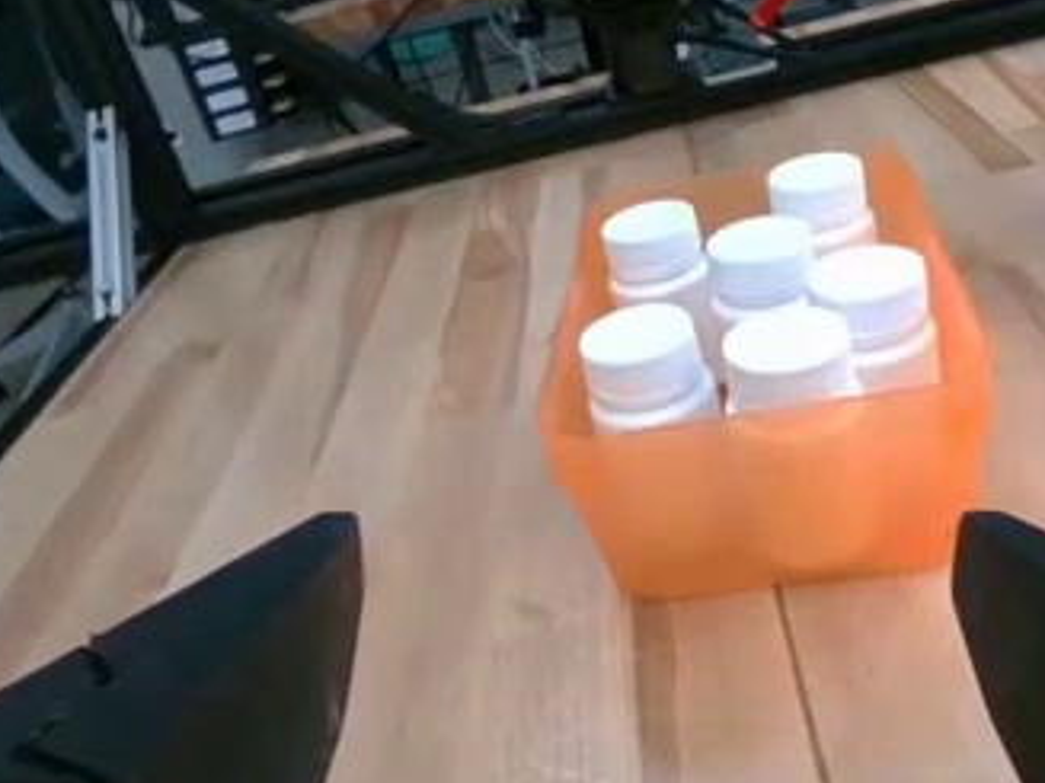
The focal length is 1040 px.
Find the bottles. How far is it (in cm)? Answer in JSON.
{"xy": [758, 286], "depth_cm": 31.3}
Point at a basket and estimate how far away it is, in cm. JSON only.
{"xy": [774, 465], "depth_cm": 28.0}
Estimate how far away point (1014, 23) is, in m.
0.682
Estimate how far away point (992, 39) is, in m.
0.685
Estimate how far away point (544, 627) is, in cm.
32.3
